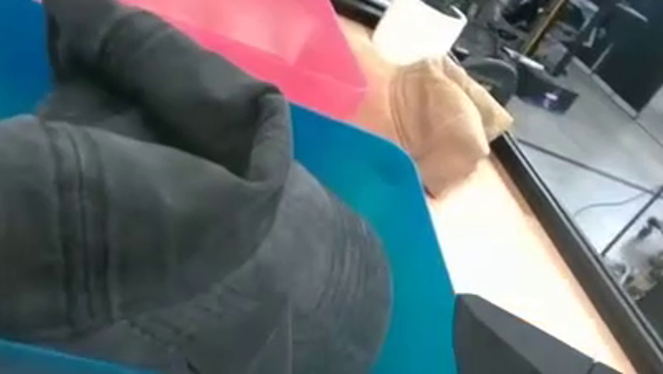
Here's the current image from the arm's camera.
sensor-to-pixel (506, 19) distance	439.8 cm
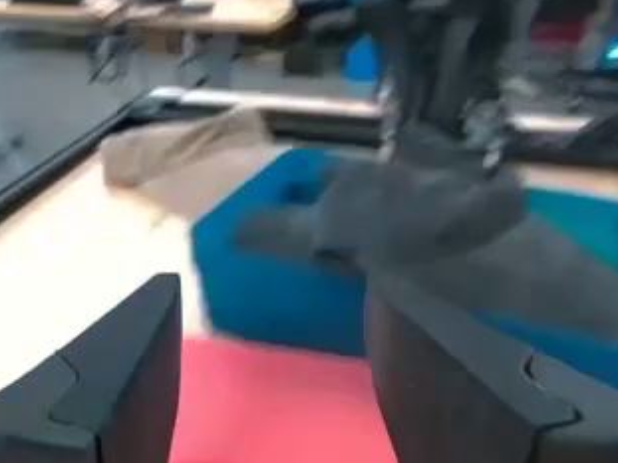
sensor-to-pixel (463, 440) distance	7.8 cm
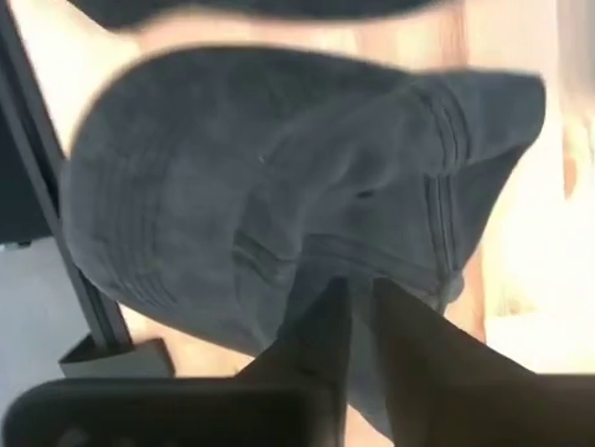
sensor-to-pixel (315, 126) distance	16.5 cm
